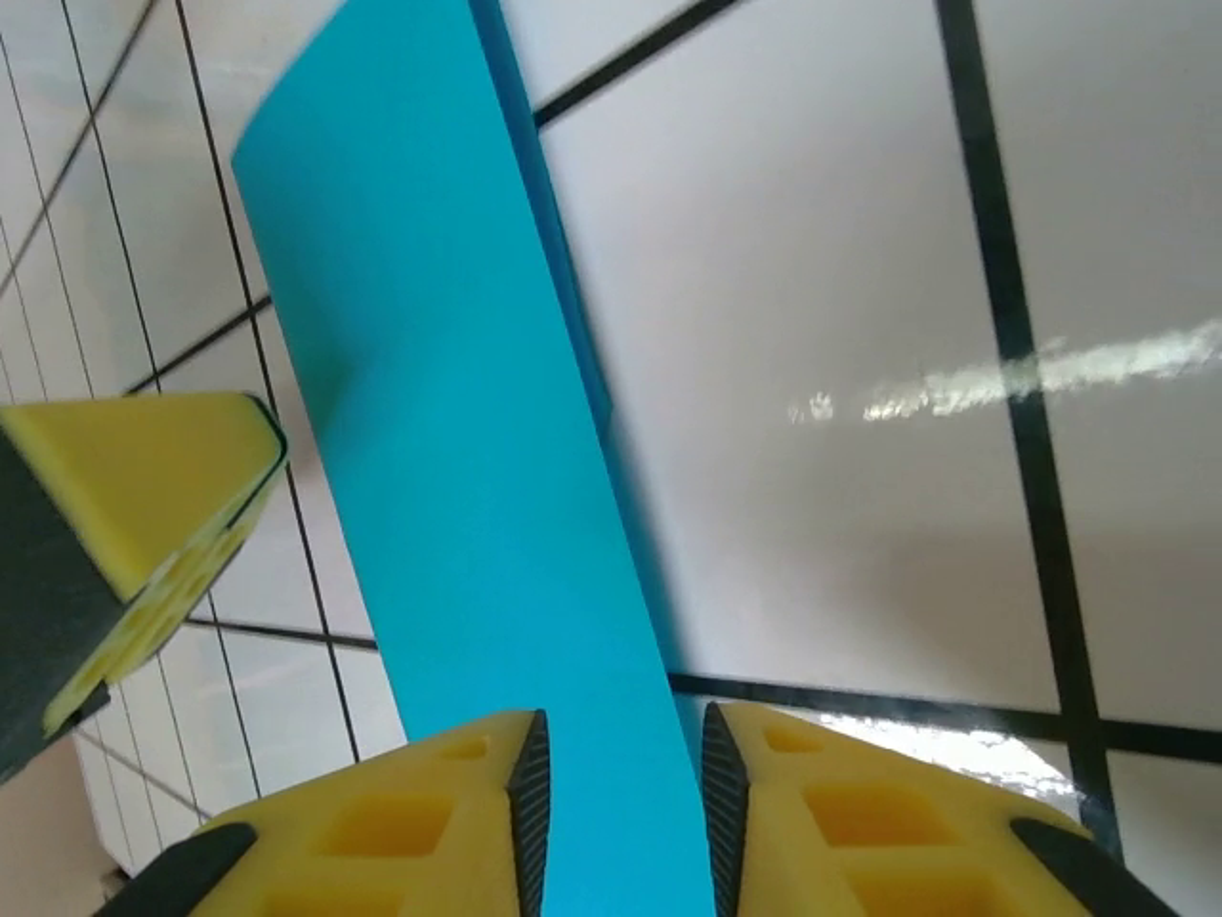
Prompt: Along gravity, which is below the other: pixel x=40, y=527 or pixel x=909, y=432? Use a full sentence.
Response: The one that's lower is pixel x=909, y=432.

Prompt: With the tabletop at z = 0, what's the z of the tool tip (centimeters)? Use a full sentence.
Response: The tool tip's height over the tabletop is 3.4 centimetres.

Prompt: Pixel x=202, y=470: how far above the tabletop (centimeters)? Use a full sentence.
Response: Measured up from the tabletop, pixel x=202, y=470 is at 5.0 centimetres.

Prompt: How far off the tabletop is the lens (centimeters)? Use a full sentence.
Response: The lens's height over the tabletop is 9.5 centimetres.

